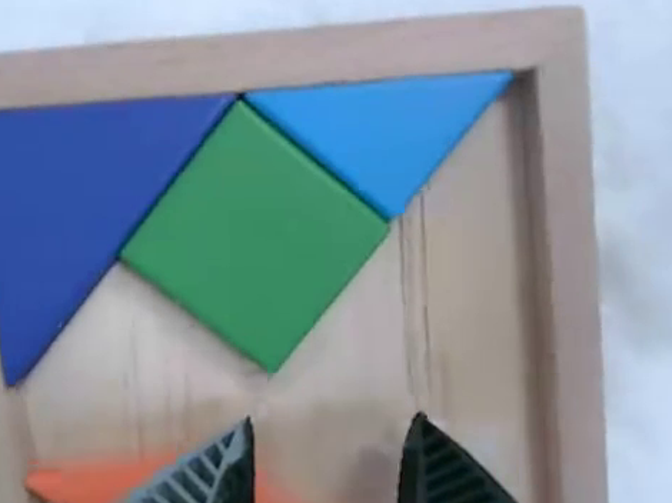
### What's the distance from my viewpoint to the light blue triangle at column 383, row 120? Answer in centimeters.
12.3 cm

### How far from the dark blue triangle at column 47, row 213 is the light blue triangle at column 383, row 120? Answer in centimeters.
6.6 cm

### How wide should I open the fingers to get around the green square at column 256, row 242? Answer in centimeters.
3.8 cm

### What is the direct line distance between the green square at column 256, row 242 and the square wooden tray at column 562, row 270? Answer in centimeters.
6.2 cm

